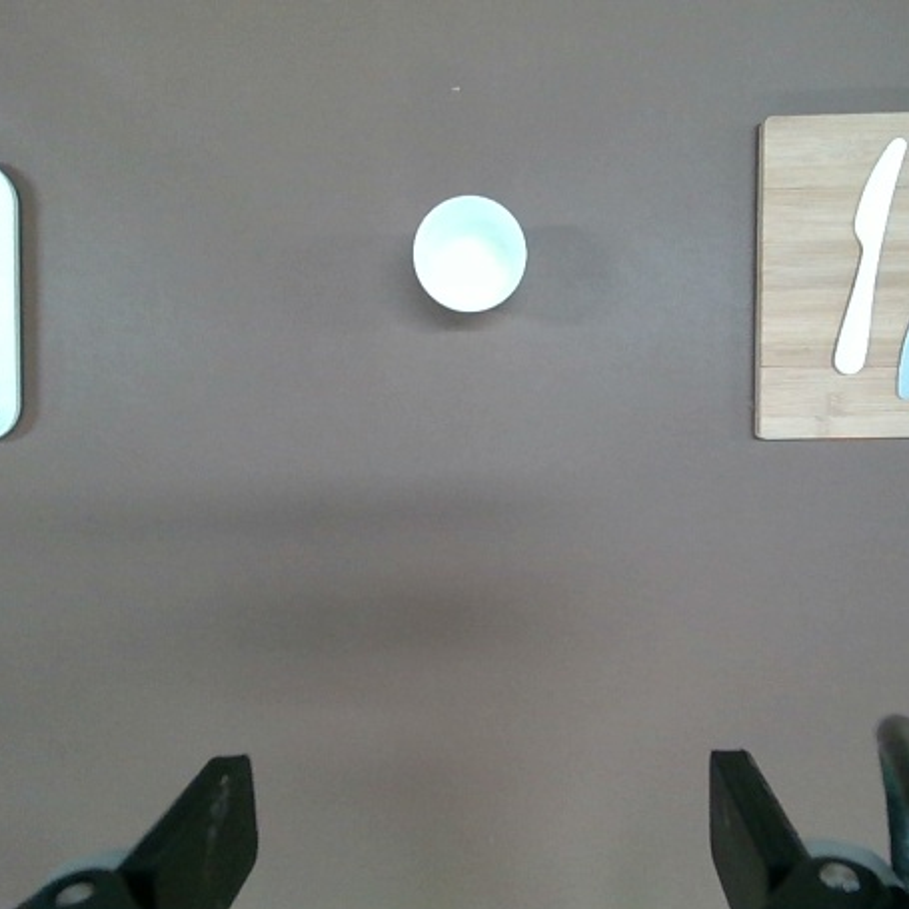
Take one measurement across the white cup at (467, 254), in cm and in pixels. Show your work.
True size: about 7.8 cm
Opposite edges: (414, 254), (526, 254)
Size in the image = 526 - 414 = 112 px
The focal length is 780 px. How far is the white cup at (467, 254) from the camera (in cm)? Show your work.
Distance = focal length * true size / size in the image = 780 * 7.8 / 112 = 54.3 cm
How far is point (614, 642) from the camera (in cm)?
63.5
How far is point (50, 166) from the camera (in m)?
0.599
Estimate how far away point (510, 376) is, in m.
0.610
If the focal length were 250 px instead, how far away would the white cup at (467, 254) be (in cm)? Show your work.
Distance = focal length * true size / size in the image = 250 * 7.8 / 112 = 17.4 cm
